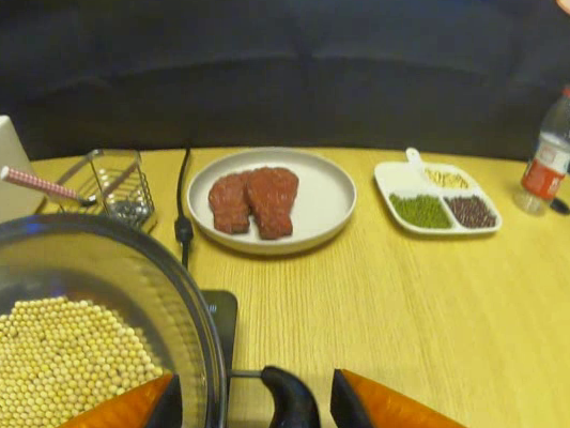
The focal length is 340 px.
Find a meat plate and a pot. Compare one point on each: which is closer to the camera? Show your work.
Meat plate: at (327, 193), depth ≈ 43.7 cm
Pot: at (57, 255), depth ≈ 23.8 cm
Comparison: 23.8 < 43.7
Closer: pot
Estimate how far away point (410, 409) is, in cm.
10.3
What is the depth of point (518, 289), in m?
0.295
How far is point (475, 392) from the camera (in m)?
0.221
